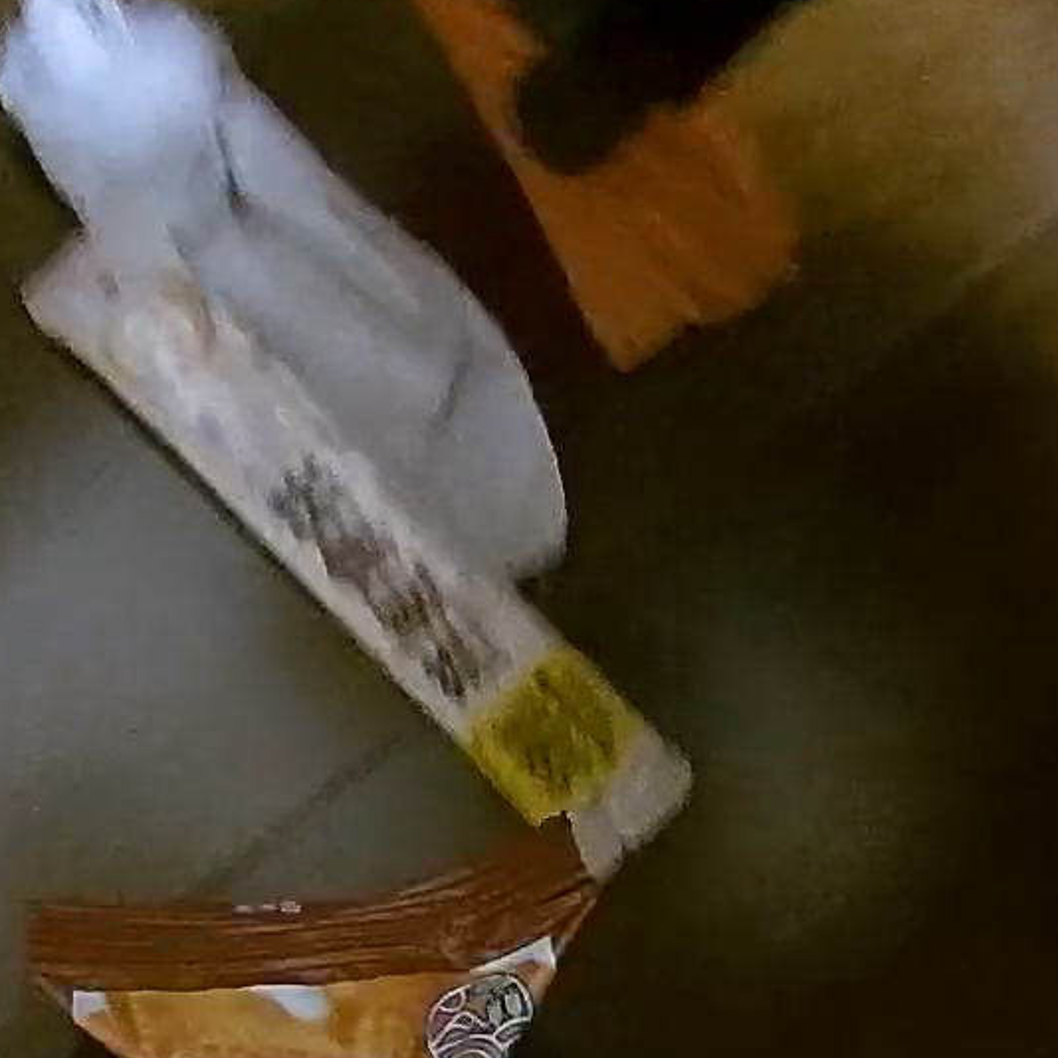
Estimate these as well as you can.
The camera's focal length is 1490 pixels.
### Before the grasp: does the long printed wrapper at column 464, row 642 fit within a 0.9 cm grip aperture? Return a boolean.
false

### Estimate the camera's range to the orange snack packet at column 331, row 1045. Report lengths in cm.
About 12.1 cm.

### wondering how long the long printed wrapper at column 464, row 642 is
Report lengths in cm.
15.0 cm end to end.

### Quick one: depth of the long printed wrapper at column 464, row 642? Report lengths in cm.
Close to 25.6 cm.

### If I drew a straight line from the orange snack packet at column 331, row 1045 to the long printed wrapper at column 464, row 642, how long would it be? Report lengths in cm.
Best guess: 14.2 cm.

